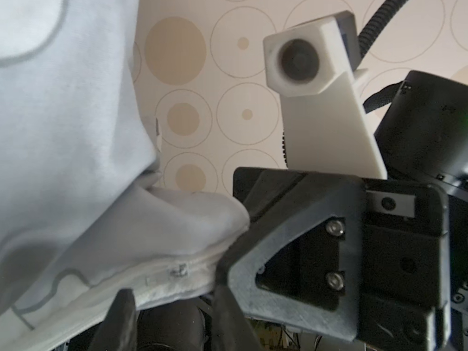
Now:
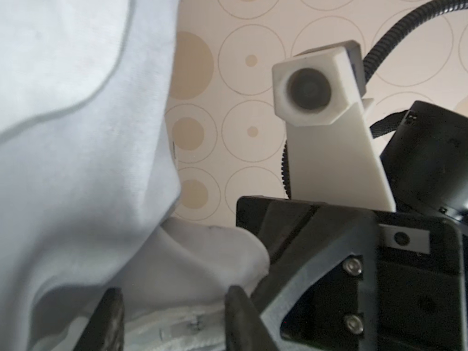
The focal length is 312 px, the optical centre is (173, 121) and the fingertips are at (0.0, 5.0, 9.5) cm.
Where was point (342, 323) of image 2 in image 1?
[325, 281]
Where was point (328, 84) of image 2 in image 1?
[316, 54]
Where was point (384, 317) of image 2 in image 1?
[367, 277]
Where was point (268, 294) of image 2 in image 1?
[245, 246]
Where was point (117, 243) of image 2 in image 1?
[87, 196]
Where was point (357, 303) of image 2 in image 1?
[339, 262]
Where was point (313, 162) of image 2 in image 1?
[306, 133]
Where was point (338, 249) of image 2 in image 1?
[319, 210]
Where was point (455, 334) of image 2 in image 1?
[435, 292]
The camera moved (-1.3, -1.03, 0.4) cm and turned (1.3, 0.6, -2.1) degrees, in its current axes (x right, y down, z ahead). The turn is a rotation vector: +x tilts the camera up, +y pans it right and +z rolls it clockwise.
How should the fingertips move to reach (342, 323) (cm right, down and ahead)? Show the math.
In image 1: (325, 281)
Lens distortion: small
Corrected for the turn = (325, 281) rotated by (-1.3, -0.6, 2.1) degrees = (317, 295)
Shift in y = 295 - 323 = -28 px
Pixels from centre = 295 - 121 = 174 px
Depth = (focal length * move down - pixels from centre * move ahead) / shift = (312 * (-1.03) - 174 * 0.4) / (-28) = (-321.36 - 69.6) / (-28) = -390.96 / (-28) = 14.0 cm
Right of the camera: about 7.6 cm
Down from the camera: about 8.5 cm
From the fingertips = (right, down, depth) - fingertips = (7.6, 8.5, 14.0) - (0.0, 5.0, 9.5) = (7.6, 3.5, 4.5) cm
Is that point where the fingertips would close? no
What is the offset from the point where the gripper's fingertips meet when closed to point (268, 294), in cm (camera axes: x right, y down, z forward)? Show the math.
In image 1: (245, 246)
Lens distortion: small
Corrected for the turn = (245, 246) rotated by (-1.3, -0.6, 2.1) degrees = (237, 257)
Shift in y = 257 - 294 = -37 px
Pixels from centre = 257 - 121 = 136 px
Depth = (focal length * move down - pixels from centre * move ahead) / shift = (312 * (-1.03) - 136 * 0.4) / (-37) = (-321.36 - 54.4) / (-37) = -375.76 / (-37) = 10.2 cm
Right of the camera: about 3.1 cm
Down from the camera: about 5.3 cm
From the fingertips = (right, down, depth) - fingertips = (3.1, 5.3, 10.2) - (0.0, 5.0, 9.5) = (3.1, 0.3, 0.7) cm
Is that point where the fingertips would close? maybe
